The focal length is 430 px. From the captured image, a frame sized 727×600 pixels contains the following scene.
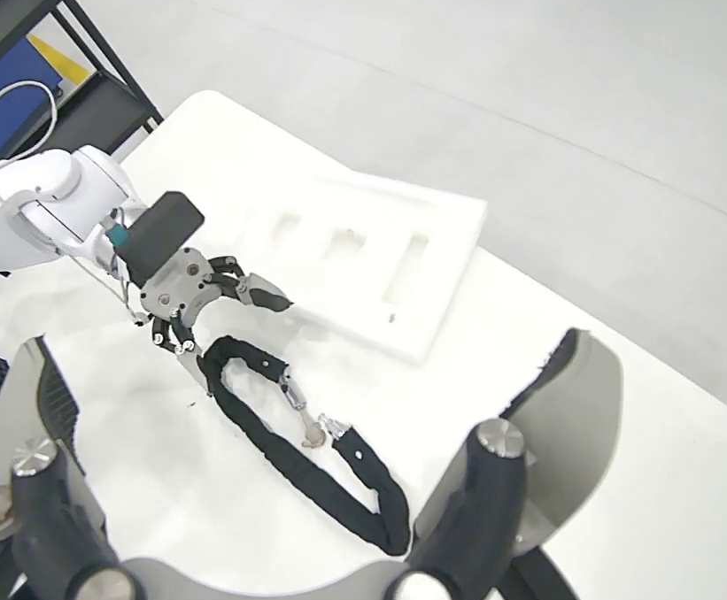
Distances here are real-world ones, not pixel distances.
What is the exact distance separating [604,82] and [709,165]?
1.220 ft

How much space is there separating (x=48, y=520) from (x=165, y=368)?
54.5 cm

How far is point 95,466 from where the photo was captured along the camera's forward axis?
0.501m

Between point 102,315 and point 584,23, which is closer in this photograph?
point 102,315

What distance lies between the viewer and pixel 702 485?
0.415 metres

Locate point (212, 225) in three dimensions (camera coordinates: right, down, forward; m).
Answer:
(-0.234, -0.114, 0.625)

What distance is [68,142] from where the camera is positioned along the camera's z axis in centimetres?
108.9

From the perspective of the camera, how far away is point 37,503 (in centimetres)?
5.9

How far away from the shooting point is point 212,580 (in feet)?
1.409

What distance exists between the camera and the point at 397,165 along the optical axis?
131.9 centimetres

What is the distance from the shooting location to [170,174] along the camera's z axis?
68.5cm

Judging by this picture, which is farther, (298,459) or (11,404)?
(298,459)

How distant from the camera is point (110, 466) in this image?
498 mm

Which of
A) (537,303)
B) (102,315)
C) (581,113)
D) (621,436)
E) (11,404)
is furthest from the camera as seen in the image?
(581,113)

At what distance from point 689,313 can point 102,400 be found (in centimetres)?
123.5

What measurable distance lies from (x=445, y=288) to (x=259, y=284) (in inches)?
8.46

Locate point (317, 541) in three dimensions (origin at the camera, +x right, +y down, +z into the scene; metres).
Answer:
(-0.050, 0.259, 0.436)

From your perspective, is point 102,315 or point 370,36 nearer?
point 102,315

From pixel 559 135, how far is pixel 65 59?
7.285 feet

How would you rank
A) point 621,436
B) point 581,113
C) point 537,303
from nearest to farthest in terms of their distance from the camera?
point 621,436 < point 537,303 < point 581,113

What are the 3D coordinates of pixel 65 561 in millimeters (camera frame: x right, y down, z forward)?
(-43, 38, 51)

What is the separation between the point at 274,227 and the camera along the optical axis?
1.875ft

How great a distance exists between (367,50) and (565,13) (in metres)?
0.643
